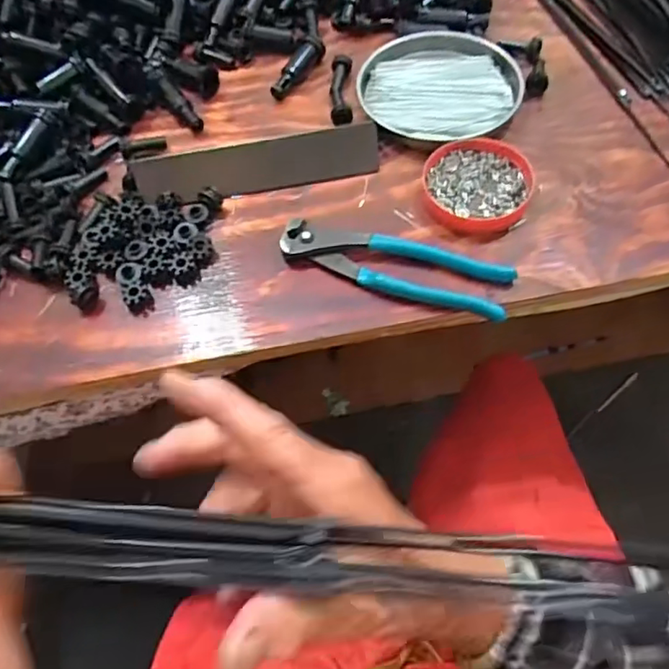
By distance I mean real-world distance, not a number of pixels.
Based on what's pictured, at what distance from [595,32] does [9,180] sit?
1.734ft

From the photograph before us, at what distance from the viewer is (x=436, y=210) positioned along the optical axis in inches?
17.12

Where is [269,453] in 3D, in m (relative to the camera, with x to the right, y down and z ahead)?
(-0.026, 0.048, 0.231)

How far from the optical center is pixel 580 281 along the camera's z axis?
1.324ft

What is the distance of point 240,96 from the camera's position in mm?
523

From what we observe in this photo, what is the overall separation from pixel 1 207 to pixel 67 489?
391 millimetres

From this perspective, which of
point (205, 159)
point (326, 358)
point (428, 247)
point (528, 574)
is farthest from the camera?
point (326, 358)

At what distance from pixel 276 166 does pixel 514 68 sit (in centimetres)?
22.1

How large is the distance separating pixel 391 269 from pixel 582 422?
1.015m

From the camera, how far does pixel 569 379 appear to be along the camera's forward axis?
126.7 cm

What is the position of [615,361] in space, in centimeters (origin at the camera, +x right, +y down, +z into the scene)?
(61.2, 5.9, 125.3)

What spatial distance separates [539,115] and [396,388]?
800 millimetres

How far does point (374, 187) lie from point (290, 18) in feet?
0.750

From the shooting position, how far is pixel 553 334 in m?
1.237

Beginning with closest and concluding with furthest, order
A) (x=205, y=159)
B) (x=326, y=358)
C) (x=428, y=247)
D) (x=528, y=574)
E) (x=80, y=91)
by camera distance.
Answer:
1. (x=528, y=574)
2. (x=428, y=247)
3. (x=205, y=159)
4. (x=80, y=91)
5. (x=326, y=358)

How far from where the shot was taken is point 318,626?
8.33 inches

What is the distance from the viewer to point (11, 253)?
42.7 cm

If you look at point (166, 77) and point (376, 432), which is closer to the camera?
point (166, 77)

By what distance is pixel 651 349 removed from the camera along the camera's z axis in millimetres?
1234

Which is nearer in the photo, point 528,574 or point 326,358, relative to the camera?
point 528,574

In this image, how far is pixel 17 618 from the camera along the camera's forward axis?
23.5 cm

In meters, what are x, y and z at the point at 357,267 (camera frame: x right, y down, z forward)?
(0.017, -0.047, 0.408)

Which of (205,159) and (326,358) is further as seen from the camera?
(326,358)
